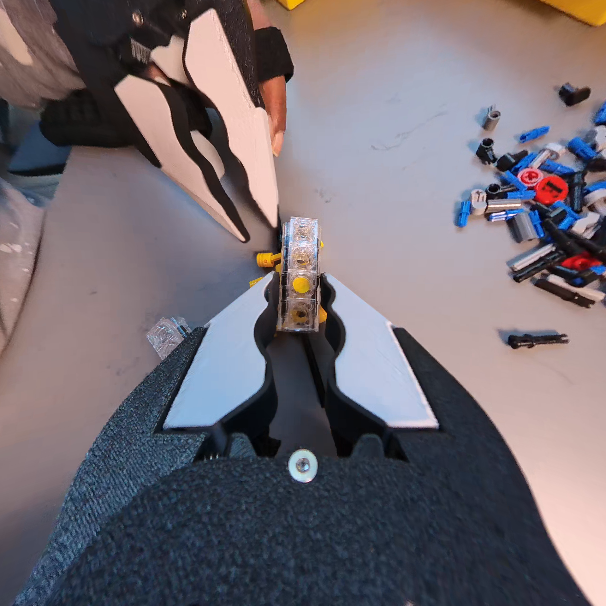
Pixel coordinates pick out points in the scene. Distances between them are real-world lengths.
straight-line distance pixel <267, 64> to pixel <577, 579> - 28.8 cm
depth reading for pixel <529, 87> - 17.0 cm
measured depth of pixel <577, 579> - 10.4 cm
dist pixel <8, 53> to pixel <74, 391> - 28.2 cm
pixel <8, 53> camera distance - 21.0 cm
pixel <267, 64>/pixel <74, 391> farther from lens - Pixel <74, 391>
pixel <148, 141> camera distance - 14.9 cm
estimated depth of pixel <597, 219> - 13.3 cm
